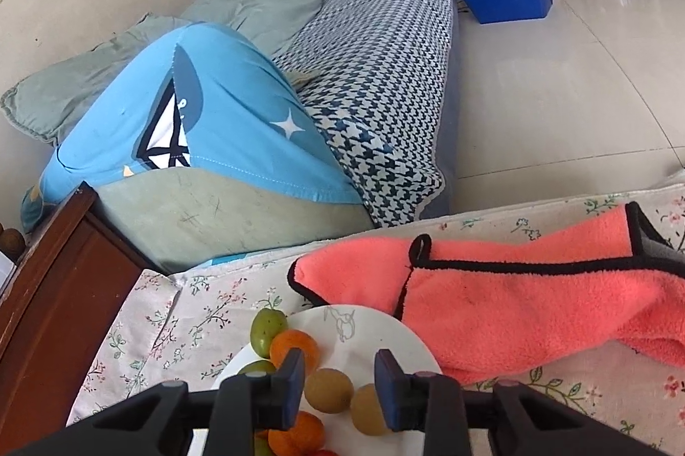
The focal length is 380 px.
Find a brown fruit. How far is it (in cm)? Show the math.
Pixel: (328, 390)
Edges: (321, 412), (335, 369)
Size in the image = √((335 − 321)² + (412 − 369)²) = 45 px
True size ≈ 2.7 cm
Depth = focal length × true size / size in the image = 380 × 2.7 / 45 = 22.8 cm
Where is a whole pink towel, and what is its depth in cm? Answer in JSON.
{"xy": [546, 303], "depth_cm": 16.2}
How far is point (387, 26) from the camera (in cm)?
63.3
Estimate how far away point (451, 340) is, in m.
0.20
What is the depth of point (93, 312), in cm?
41.0
